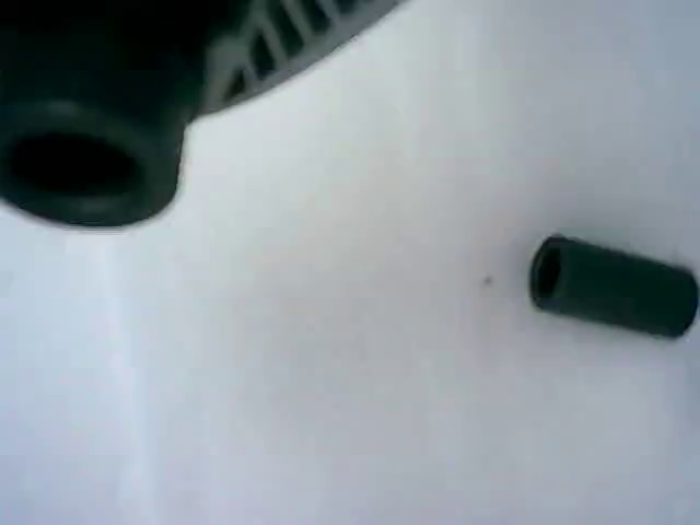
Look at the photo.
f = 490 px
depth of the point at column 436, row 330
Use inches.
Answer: 9.4 inches.
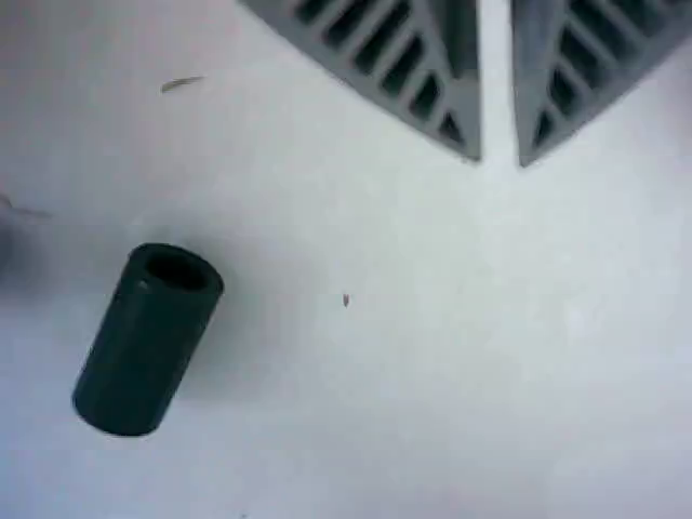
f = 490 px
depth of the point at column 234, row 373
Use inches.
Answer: 7.0 inches.
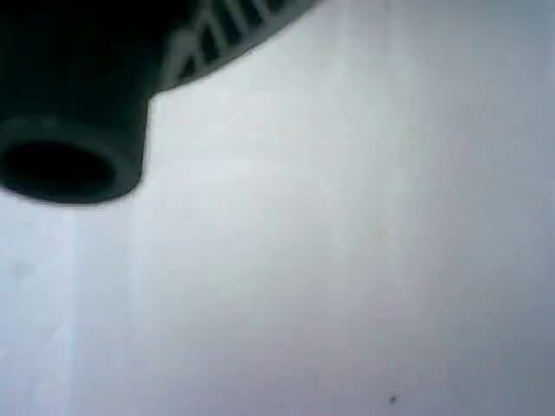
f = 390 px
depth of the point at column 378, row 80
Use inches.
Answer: 8.8 inches.
